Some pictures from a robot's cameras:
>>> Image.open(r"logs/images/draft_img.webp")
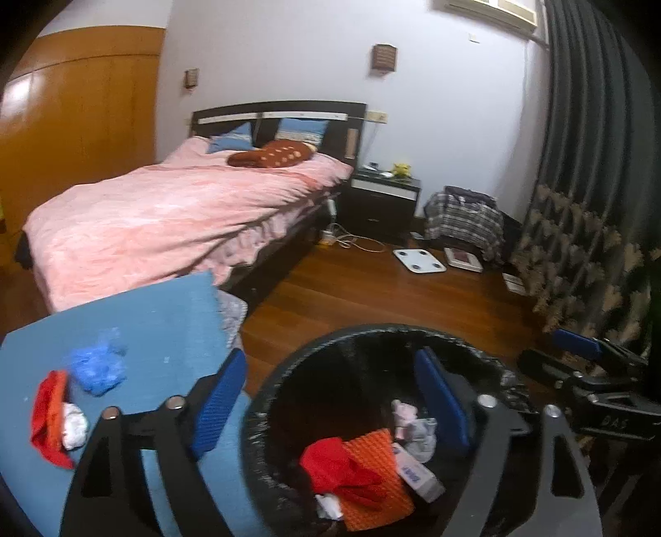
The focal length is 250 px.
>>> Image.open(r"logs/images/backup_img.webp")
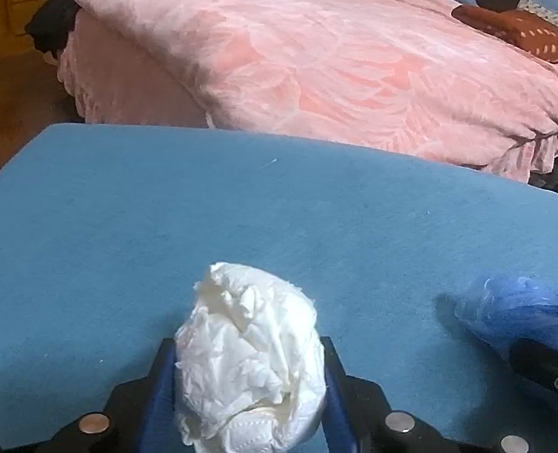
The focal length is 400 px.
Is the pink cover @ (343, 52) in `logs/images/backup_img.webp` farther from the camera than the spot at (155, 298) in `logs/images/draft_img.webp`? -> Yes.
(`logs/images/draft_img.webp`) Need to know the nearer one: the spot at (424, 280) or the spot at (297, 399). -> The spot at (297, 399).
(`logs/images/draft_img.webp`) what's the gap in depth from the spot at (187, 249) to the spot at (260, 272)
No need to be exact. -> 40 cm.
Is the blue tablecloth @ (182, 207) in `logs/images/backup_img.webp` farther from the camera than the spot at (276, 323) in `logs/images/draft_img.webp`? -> No.
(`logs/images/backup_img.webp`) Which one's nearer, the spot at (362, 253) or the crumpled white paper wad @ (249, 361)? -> The crumpled white paper wad @ (249, 361).
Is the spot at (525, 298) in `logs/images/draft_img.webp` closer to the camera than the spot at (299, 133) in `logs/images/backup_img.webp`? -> No.
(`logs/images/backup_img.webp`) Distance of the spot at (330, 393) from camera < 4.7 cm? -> No.
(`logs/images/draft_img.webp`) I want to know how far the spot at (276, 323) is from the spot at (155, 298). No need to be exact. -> 70 cm.
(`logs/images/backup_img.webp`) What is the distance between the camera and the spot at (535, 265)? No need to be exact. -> 25 cm.
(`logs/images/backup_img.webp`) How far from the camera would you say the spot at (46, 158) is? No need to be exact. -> 27 cm.
